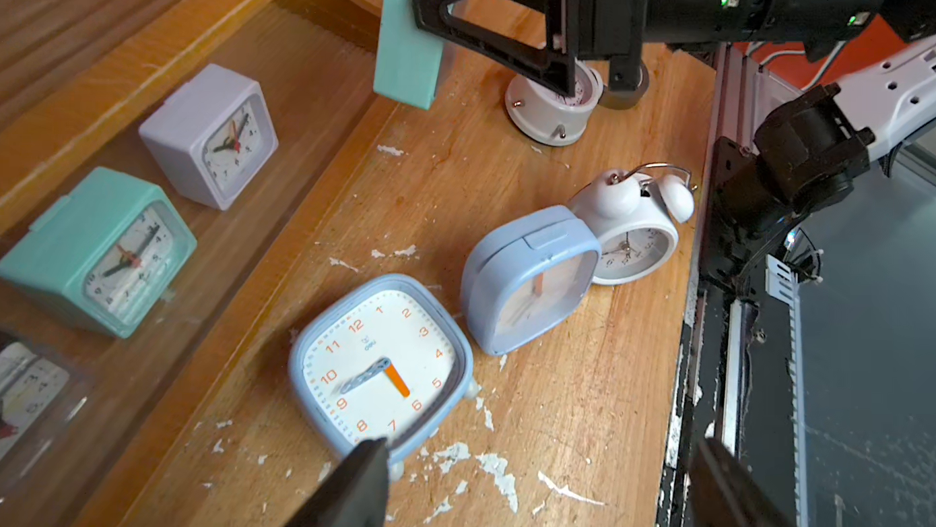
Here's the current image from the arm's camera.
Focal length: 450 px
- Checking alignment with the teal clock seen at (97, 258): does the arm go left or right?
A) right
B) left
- B)
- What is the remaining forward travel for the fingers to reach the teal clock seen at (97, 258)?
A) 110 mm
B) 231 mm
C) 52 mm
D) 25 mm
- A)
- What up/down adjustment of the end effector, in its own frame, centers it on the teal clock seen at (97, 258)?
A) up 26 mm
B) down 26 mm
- B)
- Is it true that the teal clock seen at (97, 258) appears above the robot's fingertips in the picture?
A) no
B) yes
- B)
